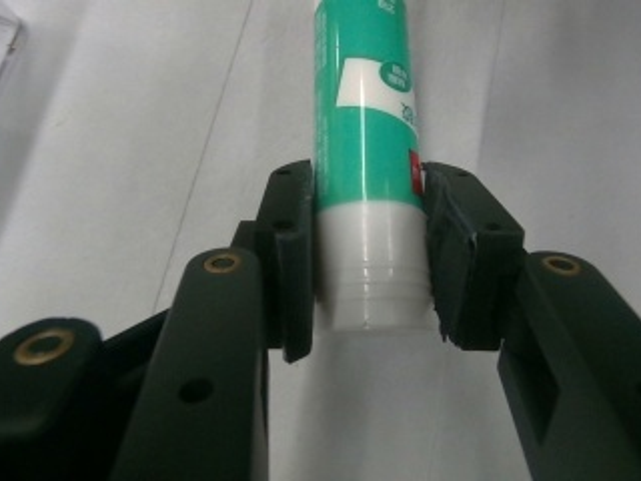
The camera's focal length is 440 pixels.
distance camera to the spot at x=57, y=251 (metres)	0.144
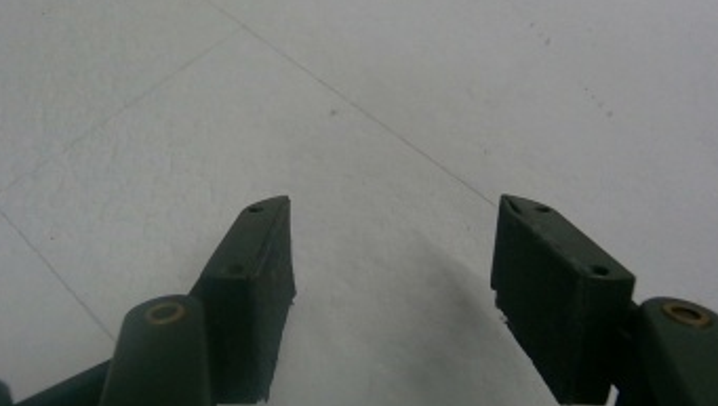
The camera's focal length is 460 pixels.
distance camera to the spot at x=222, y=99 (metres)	0.142
